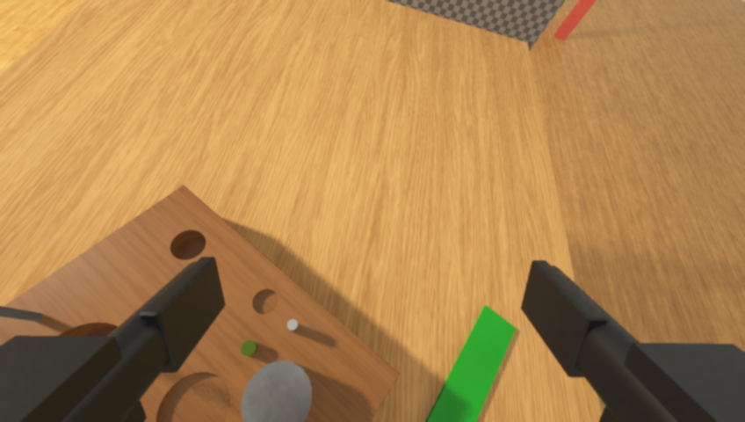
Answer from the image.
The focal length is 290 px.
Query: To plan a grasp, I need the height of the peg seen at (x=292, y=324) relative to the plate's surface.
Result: 0.6 inches
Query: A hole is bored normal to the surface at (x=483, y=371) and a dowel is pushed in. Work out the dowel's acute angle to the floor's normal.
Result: 0 degrees
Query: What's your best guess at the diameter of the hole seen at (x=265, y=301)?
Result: 0.6 inches
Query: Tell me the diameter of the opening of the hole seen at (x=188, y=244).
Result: 0.8 inches
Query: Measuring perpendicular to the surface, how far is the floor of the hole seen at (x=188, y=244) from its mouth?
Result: 0.5 inches
